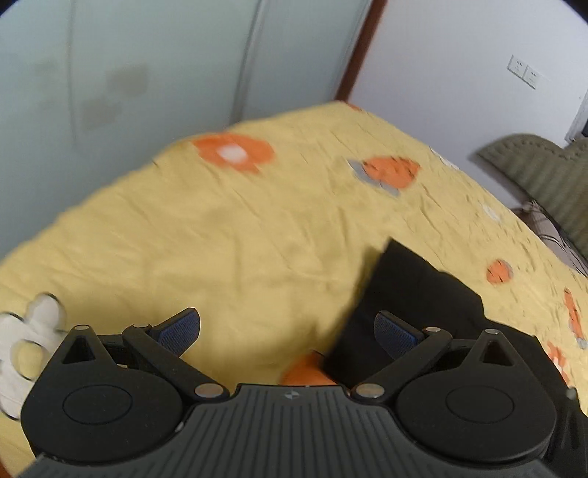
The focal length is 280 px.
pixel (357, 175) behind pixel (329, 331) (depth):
18.8 centimetres
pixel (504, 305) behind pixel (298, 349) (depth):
11.5 centimetres
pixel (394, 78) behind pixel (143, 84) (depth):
72.2 centimetres
